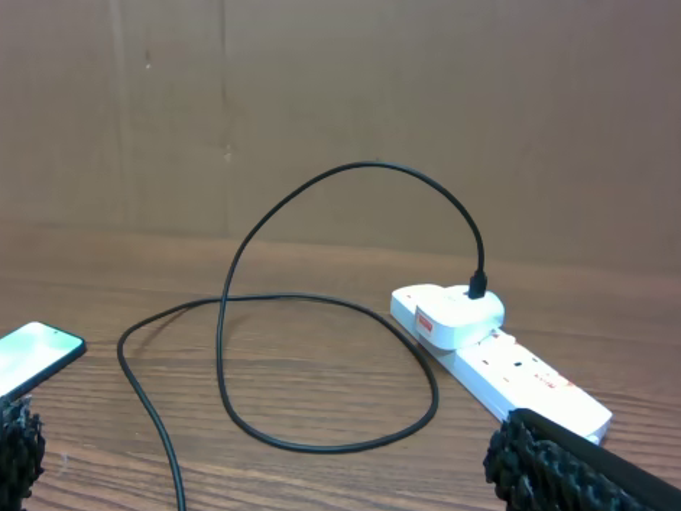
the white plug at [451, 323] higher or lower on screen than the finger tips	higher
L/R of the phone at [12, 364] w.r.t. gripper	left
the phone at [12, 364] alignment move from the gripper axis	left: 22.1 centimetres; down: 17.0 centimetres
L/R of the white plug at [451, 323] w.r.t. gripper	right
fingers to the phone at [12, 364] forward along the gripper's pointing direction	24.3 centimetres
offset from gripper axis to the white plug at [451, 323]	right: 13.8 centimetres; down: 12.9 centimetres
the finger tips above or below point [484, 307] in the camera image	below
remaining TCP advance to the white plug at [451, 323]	24.5 centimetres
